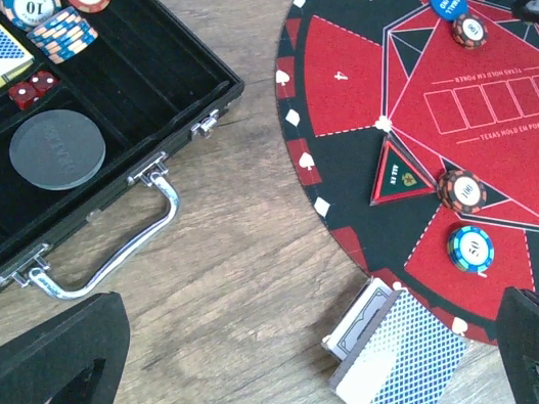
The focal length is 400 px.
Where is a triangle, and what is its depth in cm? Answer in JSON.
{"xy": [400, 180], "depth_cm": 36.0}
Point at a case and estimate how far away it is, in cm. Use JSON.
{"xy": [156, 91], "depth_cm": 31.9}
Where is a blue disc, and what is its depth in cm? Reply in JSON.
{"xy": [447, 2], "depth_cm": 45.6}
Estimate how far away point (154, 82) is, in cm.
32.9
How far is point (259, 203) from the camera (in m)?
0.33
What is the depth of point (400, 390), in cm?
26.9
